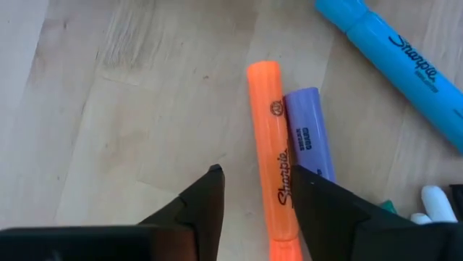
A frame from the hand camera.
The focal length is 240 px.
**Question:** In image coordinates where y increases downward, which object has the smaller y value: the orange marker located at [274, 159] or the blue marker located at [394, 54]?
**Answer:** the blue marker

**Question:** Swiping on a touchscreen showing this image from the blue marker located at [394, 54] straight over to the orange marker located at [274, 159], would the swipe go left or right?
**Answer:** left

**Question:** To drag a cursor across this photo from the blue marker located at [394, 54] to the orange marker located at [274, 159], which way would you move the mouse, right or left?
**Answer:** left

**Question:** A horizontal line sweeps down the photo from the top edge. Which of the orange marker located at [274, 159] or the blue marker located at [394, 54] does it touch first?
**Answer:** the blue marker

